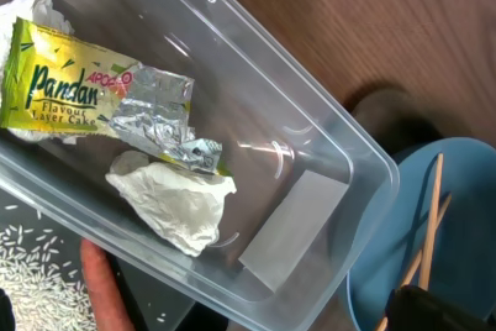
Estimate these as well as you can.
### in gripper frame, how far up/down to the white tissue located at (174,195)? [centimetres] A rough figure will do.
down by 6

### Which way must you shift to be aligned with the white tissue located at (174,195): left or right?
left

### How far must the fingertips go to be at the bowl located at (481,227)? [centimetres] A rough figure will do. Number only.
41

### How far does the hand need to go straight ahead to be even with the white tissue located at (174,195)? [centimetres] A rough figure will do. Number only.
16

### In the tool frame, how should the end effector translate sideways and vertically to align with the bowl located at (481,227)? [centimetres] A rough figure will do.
right by 28 / down by 16

